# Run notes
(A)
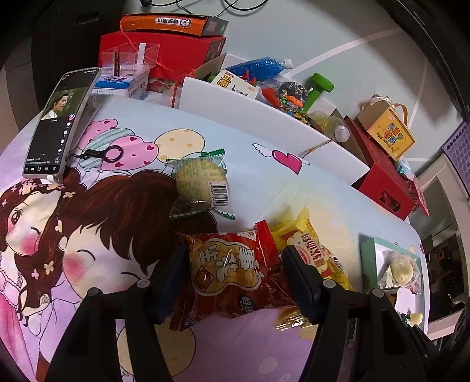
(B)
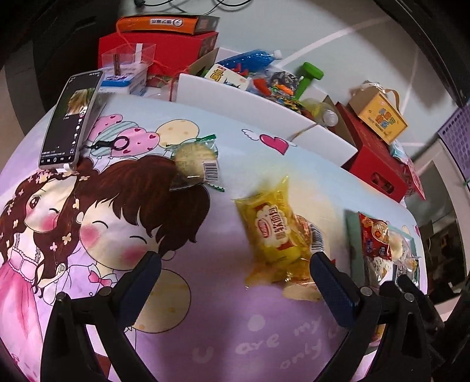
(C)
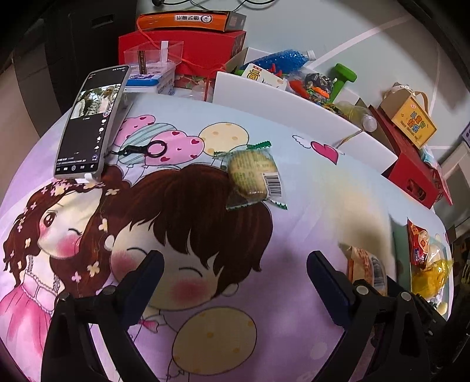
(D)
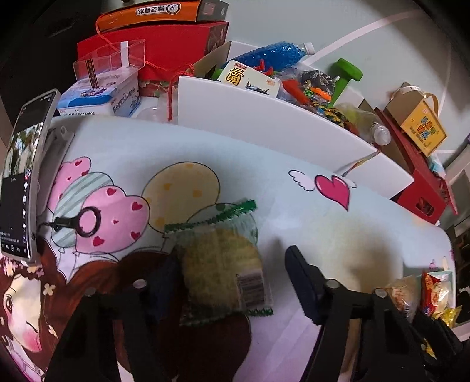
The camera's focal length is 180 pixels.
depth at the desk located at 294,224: 6 inches.
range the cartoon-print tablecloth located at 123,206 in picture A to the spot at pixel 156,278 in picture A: 4 inches.
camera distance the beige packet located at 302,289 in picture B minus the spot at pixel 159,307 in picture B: 1 inch.
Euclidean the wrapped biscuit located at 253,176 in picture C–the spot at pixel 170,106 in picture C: 7 inches.
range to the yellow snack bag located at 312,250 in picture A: 5 inches.
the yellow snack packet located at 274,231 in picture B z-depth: 6 inches.
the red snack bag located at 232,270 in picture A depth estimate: 4 inches.
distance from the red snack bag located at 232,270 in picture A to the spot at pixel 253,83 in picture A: 18 inches.
